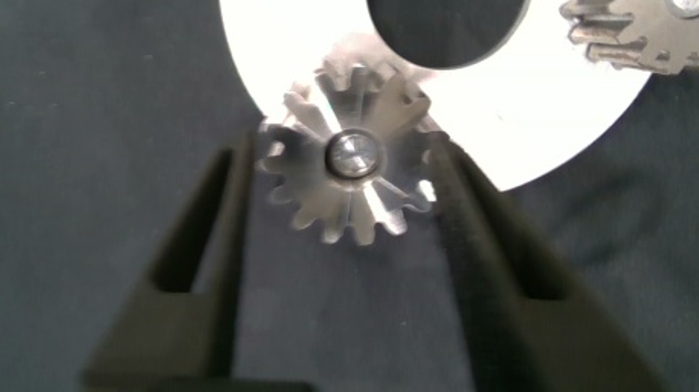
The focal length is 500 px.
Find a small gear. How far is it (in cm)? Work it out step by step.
Location: (347, 134)
Edge pixels: (343, 231), (351, 68)
Apparent span = √((351 - 343)² + (231 - 68)²) = 163 px
Actual span ≈ 4.1 cm
Distance = focal length · actual span / apparent span = 500 · 4.1 / 163 = 12.6 cm
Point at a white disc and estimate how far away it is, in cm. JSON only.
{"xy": [527, 104], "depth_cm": 16.0}
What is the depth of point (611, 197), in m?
0.172
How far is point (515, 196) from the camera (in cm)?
17.2
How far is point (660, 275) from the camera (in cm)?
17.9
